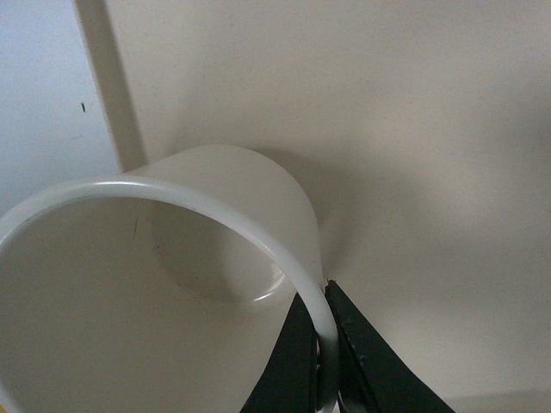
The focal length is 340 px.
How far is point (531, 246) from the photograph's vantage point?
0.562ft

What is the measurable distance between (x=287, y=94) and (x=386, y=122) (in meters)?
0.046

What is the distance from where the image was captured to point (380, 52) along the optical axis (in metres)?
0.147

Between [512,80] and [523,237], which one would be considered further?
[523,237]

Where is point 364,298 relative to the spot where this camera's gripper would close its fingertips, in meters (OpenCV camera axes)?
(0.040, 0.025, 0.084)

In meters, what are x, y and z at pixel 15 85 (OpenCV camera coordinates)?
(-0.126, -0.061, 0.164)

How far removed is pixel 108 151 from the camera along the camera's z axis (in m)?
0.169

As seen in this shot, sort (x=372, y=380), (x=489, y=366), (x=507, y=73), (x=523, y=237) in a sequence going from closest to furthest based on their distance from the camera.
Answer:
(x=372, y=380), (x=507, y=73), (x=523, y=237), (x=489, y=366)

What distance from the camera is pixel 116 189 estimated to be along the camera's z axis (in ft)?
0.228

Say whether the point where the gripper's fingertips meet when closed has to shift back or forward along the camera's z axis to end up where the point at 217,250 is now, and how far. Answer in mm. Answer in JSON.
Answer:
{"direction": "forward", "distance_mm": 64}

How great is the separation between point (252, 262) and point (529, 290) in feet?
0.482

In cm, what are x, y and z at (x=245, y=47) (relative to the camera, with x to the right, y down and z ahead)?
(-1.3, -7.1, 14.9)

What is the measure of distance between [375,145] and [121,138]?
0.119 m

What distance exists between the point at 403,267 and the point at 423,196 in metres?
0.040

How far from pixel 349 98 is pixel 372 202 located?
0.050 metres

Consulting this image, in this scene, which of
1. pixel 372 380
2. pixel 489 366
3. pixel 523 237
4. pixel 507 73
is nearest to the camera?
pixel 372 380

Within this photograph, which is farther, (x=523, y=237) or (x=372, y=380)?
(x=523, y=237)

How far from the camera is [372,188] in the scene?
0.162 meters

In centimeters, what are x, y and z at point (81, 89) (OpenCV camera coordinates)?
(-9.3, -5.8, 16.2)

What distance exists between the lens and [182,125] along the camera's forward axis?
6.32 inches

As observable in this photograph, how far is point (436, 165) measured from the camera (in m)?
0.158

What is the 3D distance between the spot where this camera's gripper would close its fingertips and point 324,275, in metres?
0.081

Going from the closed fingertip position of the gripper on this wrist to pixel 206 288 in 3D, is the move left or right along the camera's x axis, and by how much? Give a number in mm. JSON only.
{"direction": "left", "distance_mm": 42}

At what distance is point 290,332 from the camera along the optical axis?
7.6 centimetres

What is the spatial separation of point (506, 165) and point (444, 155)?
3.0 cm

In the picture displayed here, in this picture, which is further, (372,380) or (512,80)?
(512,80)

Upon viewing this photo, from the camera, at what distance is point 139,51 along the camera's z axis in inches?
6.04
